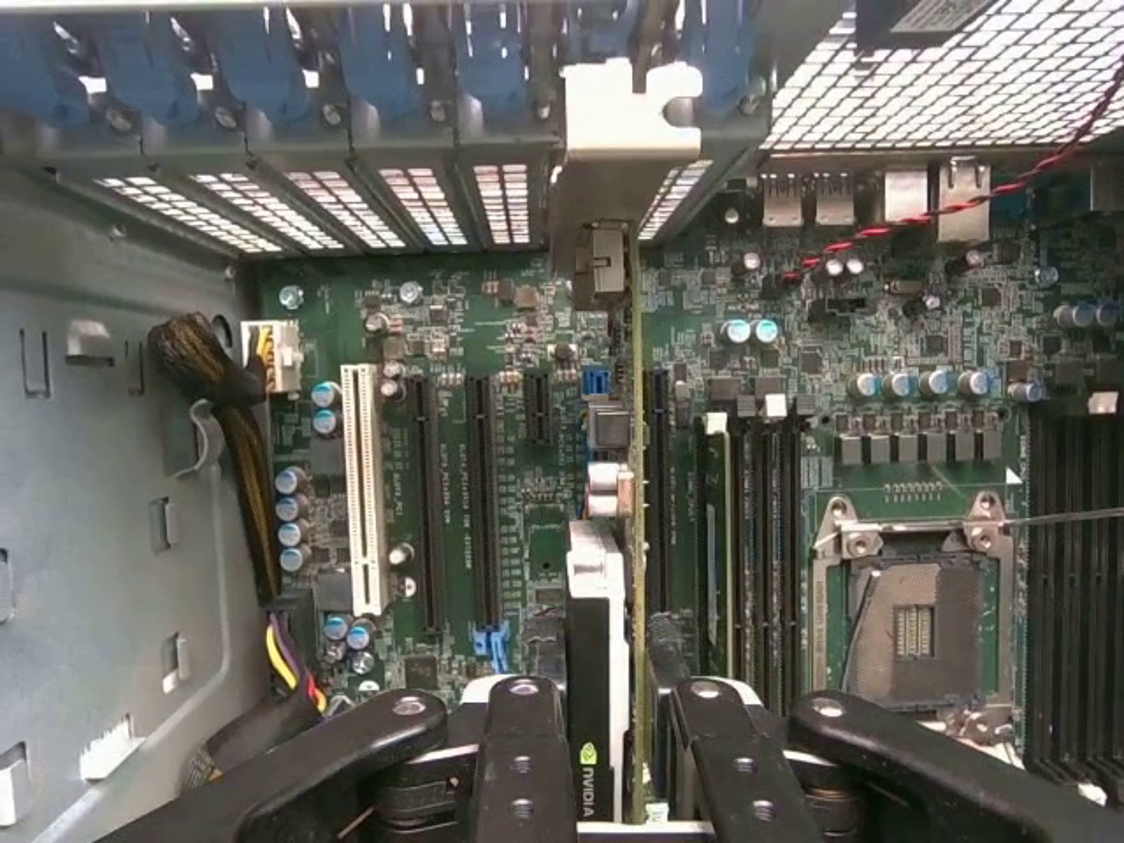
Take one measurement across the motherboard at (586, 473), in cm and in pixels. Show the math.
Actual size ≈ 27.3 cm
Edges: (276, 471), (1031, 478)
Apparent size = √((1031 − 276)² + (478 − 471)²) = 755 px
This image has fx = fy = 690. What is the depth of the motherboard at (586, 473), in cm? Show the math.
Distance = focal length × actual size ÷ apparent size = 690 × 27.3 ÷ 755 = 24.9 cm
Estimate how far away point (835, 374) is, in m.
0.249
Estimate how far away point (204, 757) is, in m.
0.185
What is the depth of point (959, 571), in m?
0.252
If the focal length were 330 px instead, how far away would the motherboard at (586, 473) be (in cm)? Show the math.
Distance = focal length × actual size ÷ apparent size = 330 × 27.3 ÷ 755 = 11.9 cm
